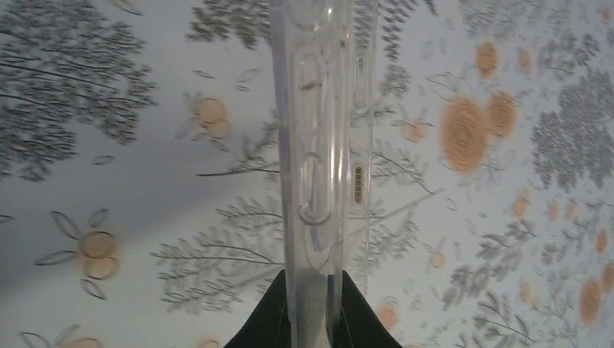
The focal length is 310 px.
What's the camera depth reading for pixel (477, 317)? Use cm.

20.1 cm.

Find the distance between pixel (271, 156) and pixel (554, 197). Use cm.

23.9 cm.

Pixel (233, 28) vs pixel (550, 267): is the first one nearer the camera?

Yes.

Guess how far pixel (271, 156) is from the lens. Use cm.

13.4 cm.

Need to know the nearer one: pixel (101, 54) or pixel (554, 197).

Pixel (101, 54).

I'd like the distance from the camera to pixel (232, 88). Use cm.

12.6 cm.

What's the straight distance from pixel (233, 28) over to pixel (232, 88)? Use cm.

2.4 cm.

